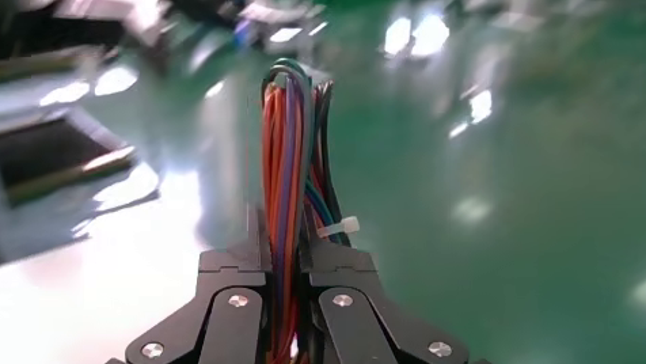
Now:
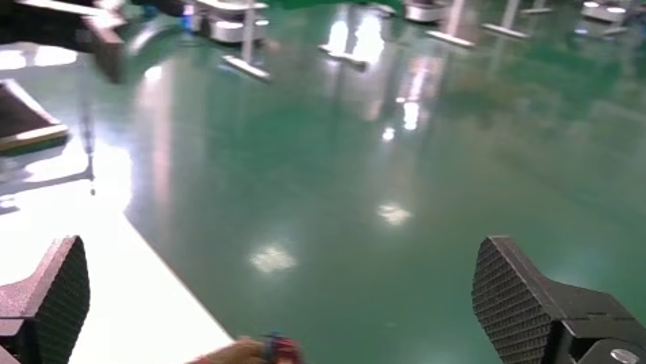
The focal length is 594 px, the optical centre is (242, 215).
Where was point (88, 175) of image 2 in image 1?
[156, 197]
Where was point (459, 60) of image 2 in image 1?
[528, 44]
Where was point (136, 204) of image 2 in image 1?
[206, 222]
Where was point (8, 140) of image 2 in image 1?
[76, 169]
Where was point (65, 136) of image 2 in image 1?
[130, 160]
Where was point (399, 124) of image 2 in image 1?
[468, 117]
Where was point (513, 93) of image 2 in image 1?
[592, 71]
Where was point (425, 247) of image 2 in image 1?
[511, 243]
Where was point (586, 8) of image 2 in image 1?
out of view
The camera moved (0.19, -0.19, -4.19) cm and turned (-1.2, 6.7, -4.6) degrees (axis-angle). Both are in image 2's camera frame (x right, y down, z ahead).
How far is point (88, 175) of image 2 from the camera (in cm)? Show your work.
Match in image 1: (156, 197)
Lens distortion: small
Without the rotation = (156, 197) rotated by (1.2, -6.7, 4.6) degrees = (86, 174)
Disparity in x = 86 − 88 = -2 px, too small to triangulate
Estimated depth ≈ 184.0 cm
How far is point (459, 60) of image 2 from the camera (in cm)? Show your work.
Match in image 1: (528, 44)
Lens distortion: small
Without the rotation = (528, 44) rotated by (1.2, -6.7, 4.6) degrees = (461, 59)
Disparity in x = 461 − 459 = 2 px, too small to triangulate
Estimated depth ≈ 452.2 cm
